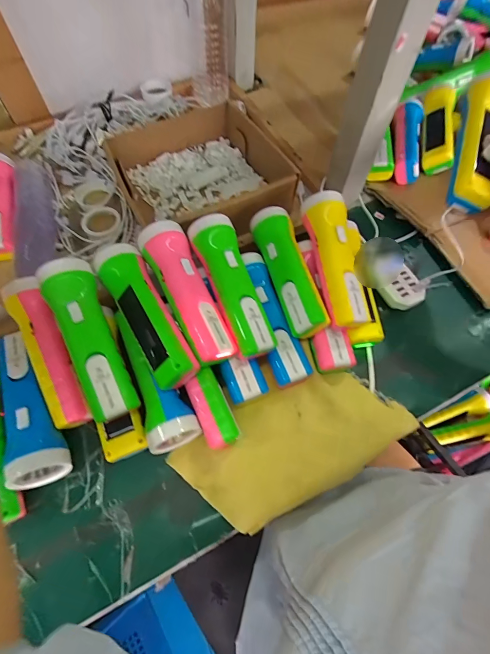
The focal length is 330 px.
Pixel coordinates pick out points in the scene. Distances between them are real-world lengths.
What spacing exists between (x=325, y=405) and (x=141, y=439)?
0.199m

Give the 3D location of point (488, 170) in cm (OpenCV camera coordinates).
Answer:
(25.2, -16.2, 34.3)

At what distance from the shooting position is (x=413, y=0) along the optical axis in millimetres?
277

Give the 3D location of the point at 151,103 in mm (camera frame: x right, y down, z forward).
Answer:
(-165, -393, 586)

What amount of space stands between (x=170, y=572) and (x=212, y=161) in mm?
539

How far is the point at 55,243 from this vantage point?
0.452 metres

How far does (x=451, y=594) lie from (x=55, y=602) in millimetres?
320

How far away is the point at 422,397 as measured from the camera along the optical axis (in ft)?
1.264

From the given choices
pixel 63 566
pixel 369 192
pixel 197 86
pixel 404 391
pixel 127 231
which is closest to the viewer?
pixel 63 566

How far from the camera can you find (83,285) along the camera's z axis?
33.1cm

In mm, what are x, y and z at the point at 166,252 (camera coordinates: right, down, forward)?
(-84, -79, 353)

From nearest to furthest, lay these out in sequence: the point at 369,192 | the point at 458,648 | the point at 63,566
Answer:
the point at 458,648, the point at 63,566, the point at 369,192

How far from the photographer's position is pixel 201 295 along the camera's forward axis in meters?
0.351

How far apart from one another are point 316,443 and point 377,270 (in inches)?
9.09

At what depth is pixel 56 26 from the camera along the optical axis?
52.7 cm

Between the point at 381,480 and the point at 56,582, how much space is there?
14.60 inches

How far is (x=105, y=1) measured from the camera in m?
0.516

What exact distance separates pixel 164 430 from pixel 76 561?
143 millimetres

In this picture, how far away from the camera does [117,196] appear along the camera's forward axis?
1.577 feet

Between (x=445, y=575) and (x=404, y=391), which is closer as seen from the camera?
(x=445, y=575)

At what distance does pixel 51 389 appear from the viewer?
32.3cm

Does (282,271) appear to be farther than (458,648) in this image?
Yes

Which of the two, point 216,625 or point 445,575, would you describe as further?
point 216,625
